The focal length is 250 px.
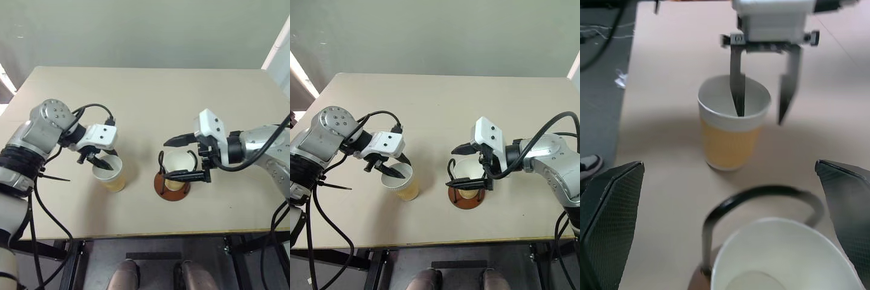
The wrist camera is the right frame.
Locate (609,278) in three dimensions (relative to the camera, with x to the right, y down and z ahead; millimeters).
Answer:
(-31, 36, 64)

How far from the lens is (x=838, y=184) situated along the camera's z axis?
8.8cm

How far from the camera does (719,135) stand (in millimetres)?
248

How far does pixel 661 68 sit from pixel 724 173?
0.770ft

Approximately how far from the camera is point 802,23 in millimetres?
190

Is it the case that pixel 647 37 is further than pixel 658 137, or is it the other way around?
pixel 647 37

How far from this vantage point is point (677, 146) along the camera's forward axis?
311mm

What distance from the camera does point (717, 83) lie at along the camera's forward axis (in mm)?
256

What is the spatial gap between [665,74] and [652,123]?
0.388ft

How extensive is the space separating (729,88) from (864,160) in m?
0.190

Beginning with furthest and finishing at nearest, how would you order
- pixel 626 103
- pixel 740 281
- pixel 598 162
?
pixel 598 162 → pixel 626 103 → pixel 740 281

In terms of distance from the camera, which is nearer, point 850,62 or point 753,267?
point 753,267

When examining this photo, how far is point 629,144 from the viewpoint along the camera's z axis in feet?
1.010

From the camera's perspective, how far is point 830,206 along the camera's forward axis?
9.3cm

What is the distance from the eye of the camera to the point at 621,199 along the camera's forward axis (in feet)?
0.244

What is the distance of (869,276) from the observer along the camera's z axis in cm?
7.3

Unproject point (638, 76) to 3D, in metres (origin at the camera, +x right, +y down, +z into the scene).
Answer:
(-0.143, -0.112, 0.403)

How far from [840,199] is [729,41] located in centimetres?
17.8

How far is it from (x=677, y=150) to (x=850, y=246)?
9.73 inches

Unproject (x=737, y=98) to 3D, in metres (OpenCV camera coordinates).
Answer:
(0.012, -0.048, 0.261)

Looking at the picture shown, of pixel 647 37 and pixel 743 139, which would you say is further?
pixel 647 37

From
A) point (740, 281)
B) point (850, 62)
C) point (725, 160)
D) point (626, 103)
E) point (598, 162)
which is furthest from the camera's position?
point (598, 162)

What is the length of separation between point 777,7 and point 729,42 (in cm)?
6.0
